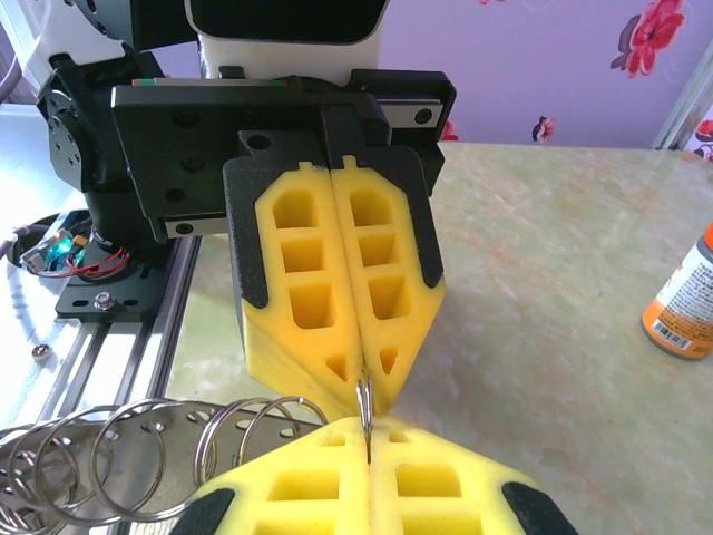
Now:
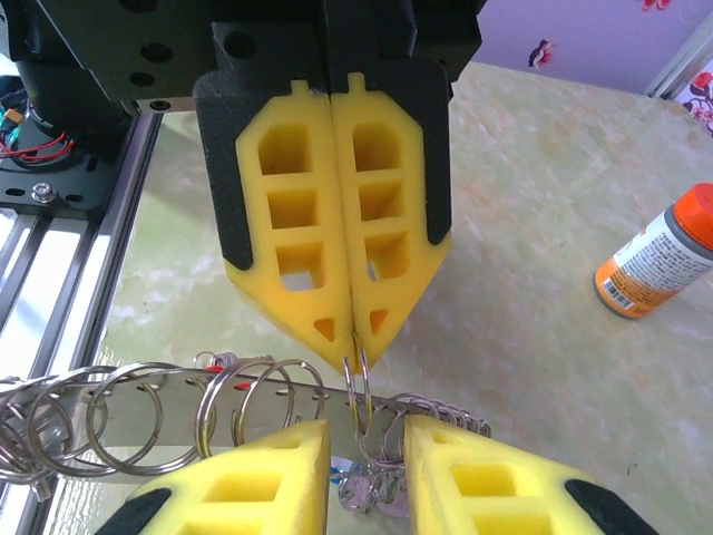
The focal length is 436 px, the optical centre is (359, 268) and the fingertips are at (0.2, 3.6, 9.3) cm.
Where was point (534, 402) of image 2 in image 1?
[605, 458]
